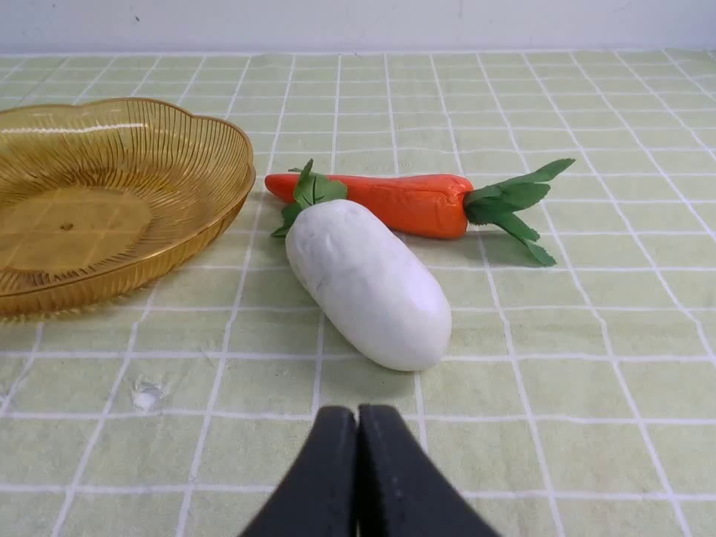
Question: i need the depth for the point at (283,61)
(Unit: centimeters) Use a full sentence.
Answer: The camera is separated from the point at (283,61) by 71.8 centimeters.

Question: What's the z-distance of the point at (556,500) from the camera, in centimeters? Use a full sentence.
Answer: Along the camera's viewing axis, the point at (556,500) is 27.5 centimeters out.

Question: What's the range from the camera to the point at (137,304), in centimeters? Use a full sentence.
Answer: In this image, the depth of the point at (137,304) is roughly 37.6 centimeters.

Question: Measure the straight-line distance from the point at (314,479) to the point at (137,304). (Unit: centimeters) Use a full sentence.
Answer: The distance of the point at (314,479) from the point at (137,304) is about 31.1 centimeters.

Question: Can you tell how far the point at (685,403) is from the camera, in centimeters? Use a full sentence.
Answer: The z-distance from the camera to the point at (685,403) is 31.9 centimeters.

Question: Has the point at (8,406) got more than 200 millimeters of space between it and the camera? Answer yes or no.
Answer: Yes.

